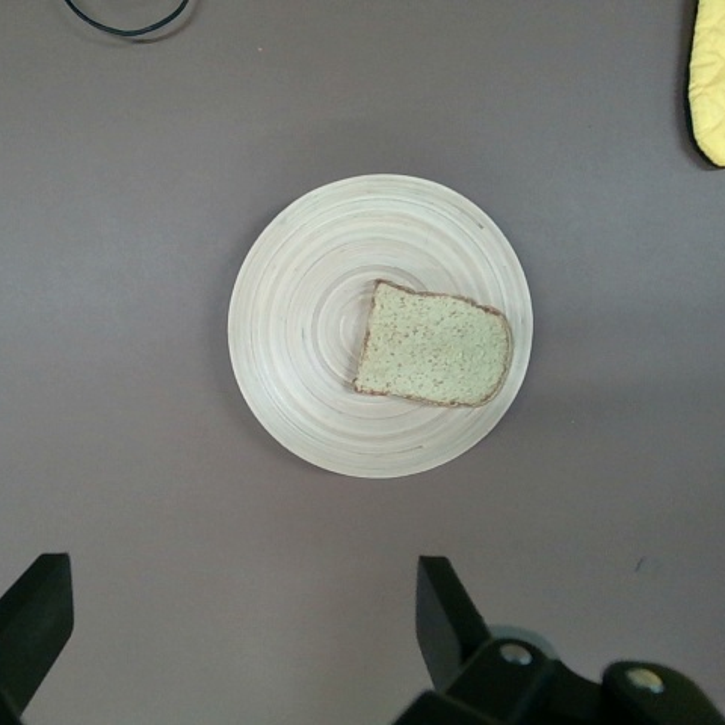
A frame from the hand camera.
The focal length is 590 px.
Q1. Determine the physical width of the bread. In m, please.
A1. about 0.141m

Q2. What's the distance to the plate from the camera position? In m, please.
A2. about 0.584m

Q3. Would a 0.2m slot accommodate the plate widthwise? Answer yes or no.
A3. no

